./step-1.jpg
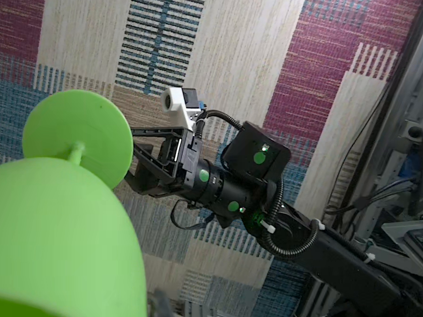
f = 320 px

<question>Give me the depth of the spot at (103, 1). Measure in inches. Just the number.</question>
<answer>25.9</answer>
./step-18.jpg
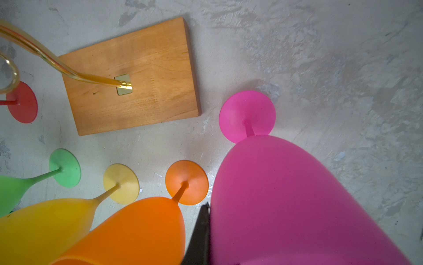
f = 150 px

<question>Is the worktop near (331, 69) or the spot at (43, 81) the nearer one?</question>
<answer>worktop near (331, 69)</answer>
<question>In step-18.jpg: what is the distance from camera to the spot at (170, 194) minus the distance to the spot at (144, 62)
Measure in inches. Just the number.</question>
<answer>2.0</answer>
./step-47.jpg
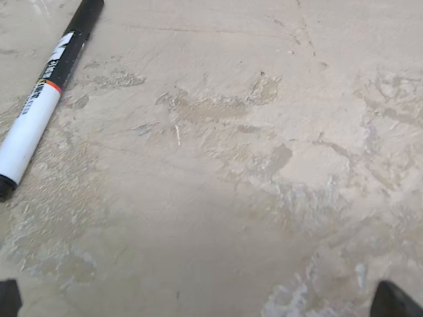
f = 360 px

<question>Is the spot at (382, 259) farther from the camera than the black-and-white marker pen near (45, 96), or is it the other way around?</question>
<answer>black-and-white marker pen near (45, 96)</answer>
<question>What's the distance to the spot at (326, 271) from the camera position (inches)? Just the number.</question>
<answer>6.6</answer>
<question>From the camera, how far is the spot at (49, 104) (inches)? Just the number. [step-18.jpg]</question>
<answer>10.9</answer>
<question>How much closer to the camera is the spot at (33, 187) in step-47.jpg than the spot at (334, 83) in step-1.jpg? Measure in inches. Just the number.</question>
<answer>22.6</answer>
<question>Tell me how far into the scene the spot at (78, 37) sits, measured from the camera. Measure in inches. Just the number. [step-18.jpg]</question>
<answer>9.6</answer>
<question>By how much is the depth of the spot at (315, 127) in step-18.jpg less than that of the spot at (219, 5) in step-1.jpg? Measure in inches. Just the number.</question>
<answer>18.9</answer>
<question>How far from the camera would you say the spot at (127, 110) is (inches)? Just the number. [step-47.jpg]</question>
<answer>8.3</answer>
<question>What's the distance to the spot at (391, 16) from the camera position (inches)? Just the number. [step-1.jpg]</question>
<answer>28.8</answer>
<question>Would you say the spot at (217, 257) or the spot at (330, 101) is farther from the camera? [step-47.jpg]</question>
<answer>spot at (330, 101)</answer>
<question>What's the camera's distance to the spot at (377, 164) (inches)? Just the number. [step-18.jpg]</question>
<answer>7.6</answer>
